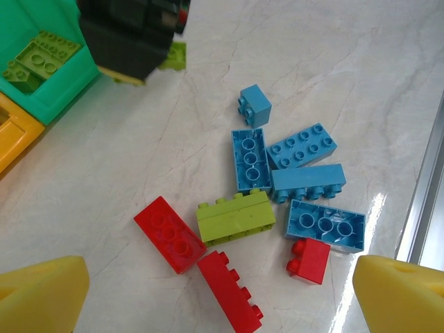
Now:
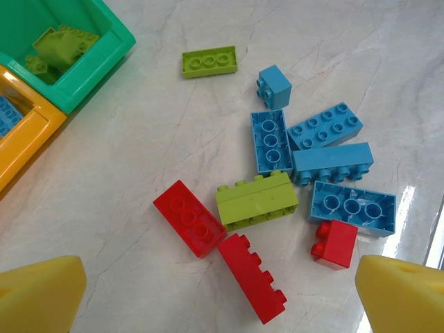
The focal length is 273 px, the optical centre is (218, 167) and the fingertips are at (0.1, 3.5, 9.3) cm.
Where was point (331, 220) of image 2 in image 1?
[306, 238]
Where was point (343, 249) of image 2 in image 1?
[316, 266]
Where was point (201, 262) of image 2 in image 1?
[181, 278]
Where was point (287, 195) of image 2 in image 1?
[265, 213]
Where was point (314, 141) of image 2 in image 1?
[292, 160]
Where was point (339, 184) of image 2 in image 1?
[314, 202]
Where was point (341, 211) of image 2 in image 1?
[316, 229]
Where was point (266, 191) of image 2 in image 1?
[245, 209]
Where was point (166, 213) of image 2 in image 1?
[146, 229]
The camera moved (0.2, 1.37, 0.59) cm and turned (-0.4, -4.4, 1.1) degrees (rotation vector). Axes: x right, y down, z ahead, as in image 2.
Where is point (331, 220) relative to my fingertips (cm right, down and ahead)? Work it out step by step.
Match in image 1: (306, 238)
Lens distortion: small
With the camera's turn undone = (306, 238) rotated by (0.4, 4.4, -1.1) degrees = (331, 236)
Parallax in y = 236 - 220 = 16 px
Pixels from centre = 236 - 167 = 69 px
Depth = (focal length * move down - pixels from centre * move ahead) / parallax = (273 * 1.37 - 69 * 0.59) / 16 = (374.01 - 40.71) / 16 = 333.3 / 16 = 20.8 cm
Right of the camera = (x - centre x) * depth / focal length = (331 - 218) * 20.8 / 273 = 8.6 cm
Down from the camera = (y - centre y) * depth / focal length = (220 - 167) * 20.8 / 273 = 4.0 cm
From the fingertips = (right, down, depth) - fingertips = (8.6, 4.0, 20.8) - (0.1, 3.5, 9.3) = (8.5, 0.5, 11.5) cm
Would closing now pinch that exact spot? no
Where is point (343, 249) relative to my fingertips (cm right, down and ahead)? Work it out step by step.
Match in image 1: (316, 266)
Lens distortion: small
With the camera's turn undone = (316, 266) rotated by (0.4, 4.4, -1.1) degrees = (342, 265)
Parallax in y = 265 - 249 = 16 px
Pixels from centre = 265 - 167 = 98 px
Depth = (focal length * move down - pixels from centre * move ahead) / parallax = (273 * 1.37 - 98 * 0.59) / 16 = (374.01 - 57.82) / 16 = 316.19 / 16 = 19.8 cm
Right of the camera = (x - centre x) * depth / focal length = (343 - 218) * 19.8 / 273 = 9.1 cm
Down from the camera = (y - centre y) * depth / focal length = (249 - 167) * 19.8 / 273 = 5.9 cm
From the fingertips = (right, down, depth) - fingertips = (9.1, 5.9, 19.8) - (0.1, 3.5, 9.3) = (9.0, 2.4, 10.5) cm
Would closing now pinch that exact spot? no
